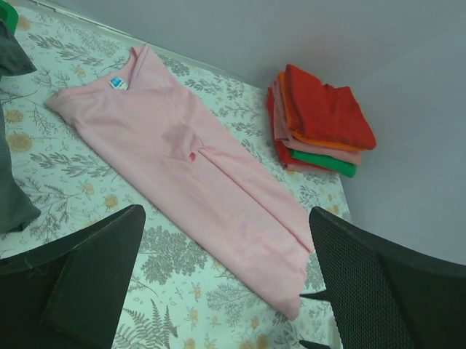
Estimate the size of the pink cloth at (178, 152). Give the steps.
True span: about 57.7 cm
Endpoints: (100, 78), (306, 273)
Span in the image = sqrt((306 - 100)^2 + (273 - 78)^2) = 284 px
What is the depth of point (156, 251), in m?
0.449
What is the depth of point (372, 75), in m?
0.865
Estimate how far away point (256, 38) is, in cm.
64.1
